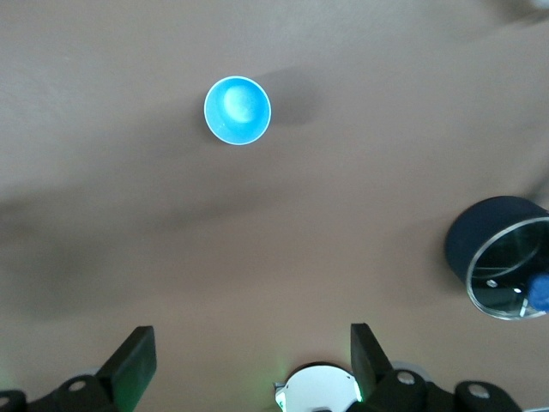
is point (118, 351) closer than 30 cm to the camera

yes

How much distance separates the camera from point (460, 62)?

42.8 cm

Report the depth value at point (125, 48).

42.4 cm

